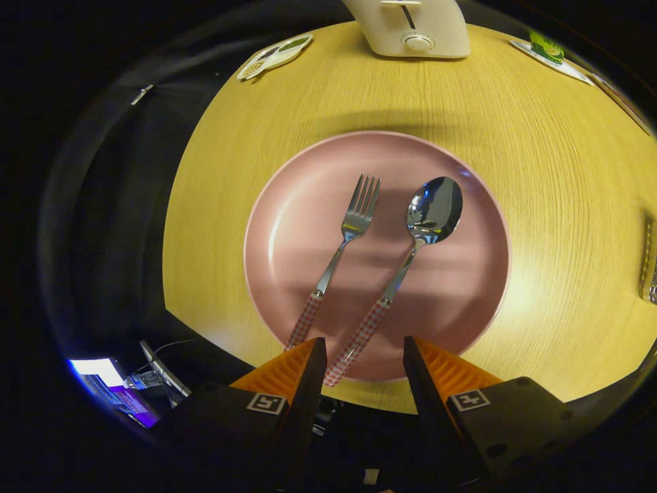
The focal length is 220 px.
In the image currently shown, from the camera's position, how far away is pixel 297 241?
0.654 ft

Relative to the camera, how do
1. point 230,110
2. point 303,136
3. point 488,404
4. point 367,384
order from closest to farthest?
1. point 488,404
2. point 367,384
3. point 303,136
4. point 230,110

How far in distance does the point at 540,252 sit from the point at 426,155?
122 millimetres

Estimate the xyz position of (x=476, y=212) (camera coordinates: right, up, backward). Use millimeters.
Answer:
(100, 28, -129)

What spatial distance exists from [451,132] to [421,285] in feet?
0.506

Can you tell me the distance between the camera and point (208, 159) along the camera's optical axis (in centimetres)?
31.6

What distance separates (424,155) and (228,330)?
310 mm

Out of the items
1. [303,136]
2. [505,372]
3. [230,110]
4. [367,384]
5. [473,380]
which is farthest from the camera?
[230,110]

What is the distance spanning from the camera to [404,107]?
17.3 cm

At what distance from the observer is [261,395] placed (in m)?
0.068

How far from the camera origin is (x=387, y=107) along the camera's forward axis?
0.181m

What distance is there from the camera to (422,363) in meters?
0.095

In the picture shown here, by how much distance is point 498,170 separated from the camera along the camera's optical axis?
131 mm

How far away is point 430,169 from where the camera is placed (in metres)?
0.146

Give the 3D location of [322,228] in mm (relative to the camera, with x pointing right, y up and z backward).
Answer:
(-5, 18, -191)

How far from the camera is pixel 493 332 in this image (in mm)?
124

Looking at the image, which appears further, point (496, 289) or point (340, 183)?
point (340, 183)

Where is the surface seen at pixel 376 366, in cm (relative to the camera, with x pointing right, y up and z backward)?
(3.4, -10.9, -15.0)

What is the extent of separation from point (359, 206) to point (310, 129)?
13.2 cm

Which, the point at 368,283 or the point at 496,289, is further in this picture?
the point at 368,283

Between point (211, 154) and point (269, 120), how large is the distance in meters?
0.133

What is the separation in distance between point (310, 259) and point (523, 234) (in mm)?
177

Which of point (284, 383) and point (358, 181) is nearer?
point (284, 383)
